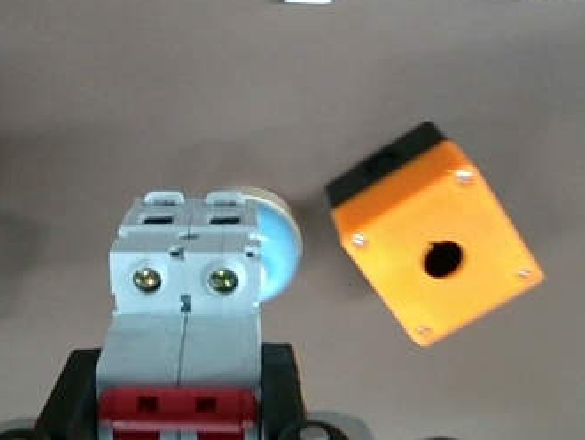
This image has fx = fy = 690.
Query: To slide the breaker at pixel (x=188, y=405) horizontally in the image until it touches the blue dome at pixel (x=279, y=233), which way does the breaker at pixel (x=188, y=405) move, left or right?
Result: right
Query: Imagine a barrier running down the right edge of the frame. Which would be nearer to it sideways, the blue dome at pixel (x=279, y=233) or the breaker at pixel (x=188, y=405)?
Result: the blue dome
